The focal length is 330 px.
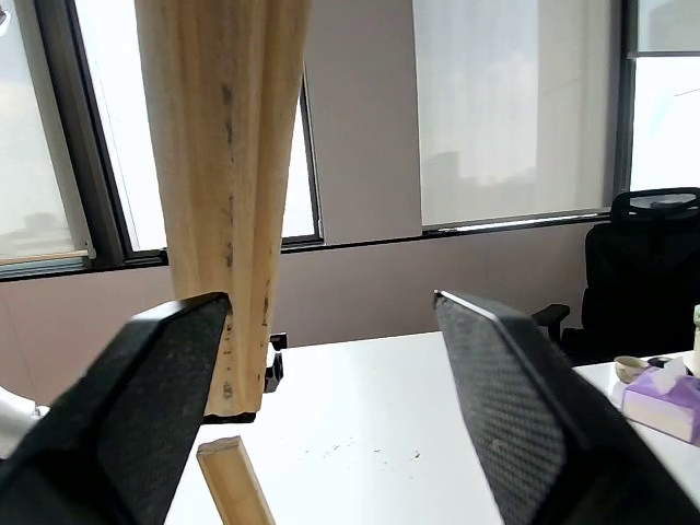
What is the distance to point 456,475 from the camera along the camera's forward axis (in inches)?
19.32

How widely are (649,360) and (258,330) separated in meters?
0.852

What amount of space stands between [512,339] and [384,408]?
0.643 meters

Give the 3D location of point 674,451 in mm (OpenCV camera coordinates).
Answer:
(500, 254, 489)

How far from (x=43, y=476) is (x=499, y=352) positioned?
0.079 meters

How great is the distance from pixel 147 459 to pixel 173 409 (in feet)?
0.036

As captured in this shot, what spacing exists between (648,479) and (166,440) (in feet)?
0.273

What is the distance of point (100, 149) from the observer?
1.417m

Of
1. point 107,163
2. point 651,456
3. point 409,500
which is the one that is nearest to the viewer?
point 651,456

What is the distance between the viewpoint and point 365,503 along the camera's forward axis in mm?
460

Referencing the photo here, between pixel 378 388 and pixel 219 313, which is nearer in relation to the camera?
pixel 219 313

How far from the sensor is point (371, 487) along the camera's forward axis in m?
0.483

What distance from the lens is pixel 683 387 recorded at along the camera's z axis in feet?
1.741

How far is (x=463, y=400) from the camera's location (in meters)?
0.086

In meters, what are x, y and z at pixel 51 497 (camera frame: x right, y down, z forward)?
(-0.043, 0.032, 0.049)

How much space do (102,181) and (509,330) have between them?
1.790 meters

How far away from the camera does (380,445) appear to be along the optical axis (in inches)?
22.16

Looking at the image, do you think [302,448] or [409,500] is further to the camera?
[302,448]

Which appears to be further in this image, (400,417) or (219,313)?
(400,417)

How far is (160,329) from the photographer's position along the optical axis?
0.070 metres

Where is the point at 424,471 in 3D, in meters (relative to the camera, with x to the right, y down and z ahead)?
(0.125, 0.286, 0.501)

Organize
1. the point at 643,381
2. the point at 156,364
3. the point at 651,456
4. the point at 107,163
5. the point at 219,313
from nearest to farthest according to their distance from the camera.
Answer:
the point at 651,456, the point at 156,364, the point at 219,313, the point at 643,381, the point at 107,163

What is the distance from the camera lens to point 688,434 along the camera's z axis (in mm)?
502
